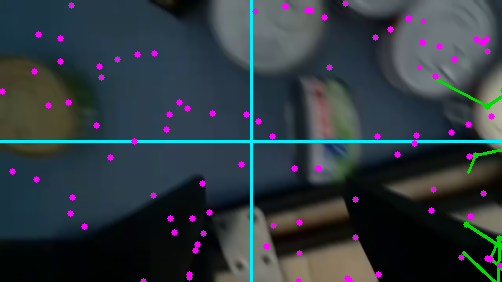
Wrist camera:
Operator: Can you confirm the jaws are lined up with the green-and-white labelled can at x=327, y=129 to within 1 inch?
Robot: Nope.
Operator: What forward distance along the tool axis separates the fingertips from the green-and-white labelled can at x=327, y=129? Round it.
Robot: 3 inches.
